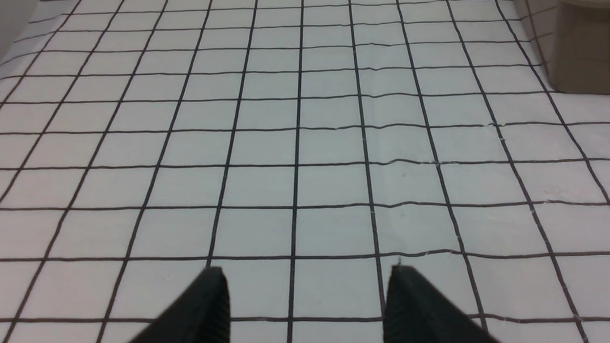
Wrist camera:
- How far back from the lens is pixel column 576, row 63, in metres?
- 0.359 m
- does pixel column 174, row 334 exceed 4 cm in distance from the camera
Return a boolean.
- true
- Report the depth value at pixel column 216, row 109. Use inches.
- 14.7 in
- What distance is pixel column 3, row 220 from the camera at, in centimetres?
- 28.9 cm
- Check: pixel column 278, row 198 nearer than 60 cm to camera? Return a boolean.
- true
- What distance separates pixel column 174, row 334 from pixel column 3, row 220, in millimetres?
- 254 mm
